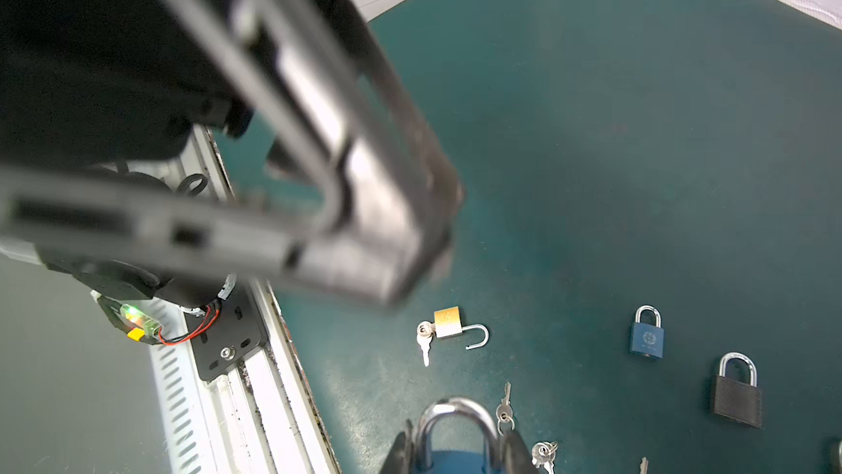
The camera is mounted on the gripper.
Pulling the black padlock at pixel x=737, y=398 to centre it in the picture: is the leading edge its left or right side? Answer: Left
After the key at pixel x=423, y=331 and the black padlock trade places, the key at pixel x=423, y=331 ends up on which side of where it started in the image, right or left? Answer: Right
